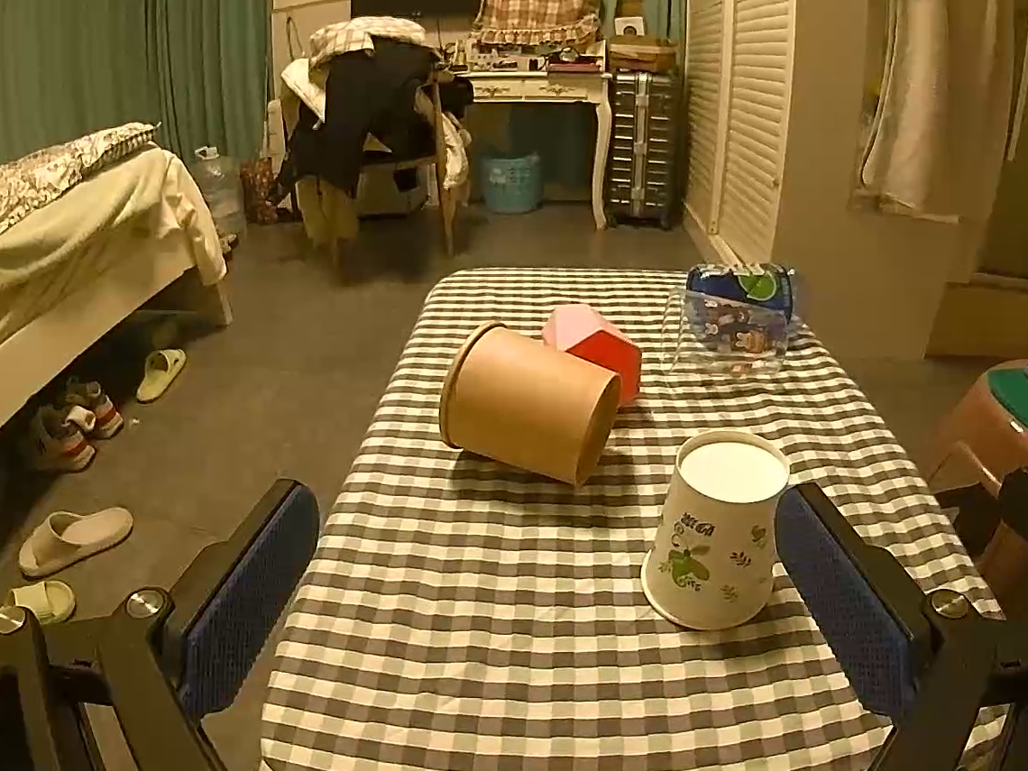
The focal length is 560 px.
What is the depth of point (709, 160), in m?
2.135
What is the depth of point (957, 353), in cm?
145.6
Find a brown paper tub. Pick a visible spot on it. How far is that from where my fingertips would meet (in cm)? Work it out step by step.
Where the fingertips would meet: at (546, 472), depth ≈ 13.1 cm
Brown paper tub: at (527, 400), depth ≈ 30.9 cm
Forward = object depth - fingertip depth = 30.9 - 13.1 = 17.8 cm
Right of the fingertips ≈ -1.1 cm
Down from the fingertips ≈ 0.6 cm
Straight-line distance = sqrt(forward^2 + right^2 + down^2) = sqrt(17.8^2 + (-1.1)^2 + 0.6^2) = 17.8 cm
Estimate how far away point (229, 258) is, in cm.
216.9
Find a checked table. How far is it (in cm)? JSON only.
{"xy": [529, 666], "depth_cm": 21.9}
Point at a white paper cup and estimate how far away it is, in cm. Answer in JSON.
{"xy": [715, 532], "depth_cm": 21.8}
